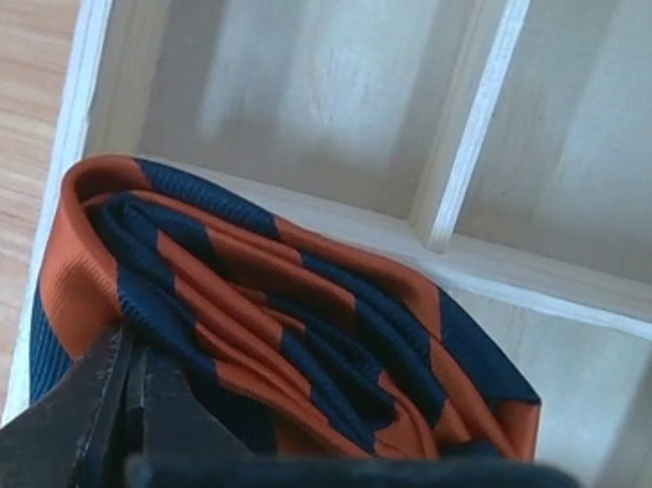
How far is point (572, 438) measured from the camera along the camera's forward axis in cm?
21.6

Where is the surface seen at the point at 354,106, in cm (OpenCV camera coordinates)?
(0.6, -3.4, 19.8)

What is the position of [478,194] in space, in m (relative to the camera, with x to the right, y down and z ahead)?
(0.036, -0.012, 0.202)

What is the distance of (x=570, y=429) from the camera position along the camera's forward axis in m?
0.22

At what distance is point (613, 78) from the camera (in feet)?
0.65

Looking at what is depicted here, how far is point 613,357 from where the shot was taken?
0.695 feet

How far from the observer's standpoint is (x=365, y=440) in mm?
128

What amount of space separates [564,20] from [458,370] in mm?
97

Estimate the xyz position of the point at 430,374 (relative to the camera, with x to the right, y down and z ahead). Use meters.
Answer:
(0.017, 0.022, 0.138)

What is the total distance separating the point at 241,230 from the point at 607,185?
0.10m

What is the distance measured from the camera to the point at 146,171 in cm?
13.9

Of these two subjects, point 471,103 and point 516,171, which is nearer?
point 471,103

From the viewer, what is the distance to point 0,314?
210mm

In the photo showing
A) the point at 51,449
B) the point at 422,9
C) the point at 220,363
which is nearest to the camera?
the point at 51,449

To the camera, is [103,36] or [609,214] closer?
[103,36]

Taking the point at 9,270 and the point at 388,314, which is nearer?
the point at 388,314

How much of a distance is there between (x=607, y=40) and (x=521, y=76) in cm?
2.0

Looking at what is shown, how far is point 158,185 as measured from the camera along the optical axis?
139 mm

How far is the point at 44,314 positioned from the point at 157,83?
80 mm

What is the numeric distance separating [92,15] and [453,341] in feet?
0.29

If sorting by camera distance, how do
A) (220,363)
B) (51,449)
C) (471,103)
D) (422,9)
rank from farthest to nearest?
(422,9), (471,103), (220,363), (51,449)

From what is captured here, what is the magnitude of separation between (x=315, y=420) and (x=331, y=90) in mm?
97

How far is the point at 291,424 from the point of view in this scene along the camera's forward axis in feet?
0.42
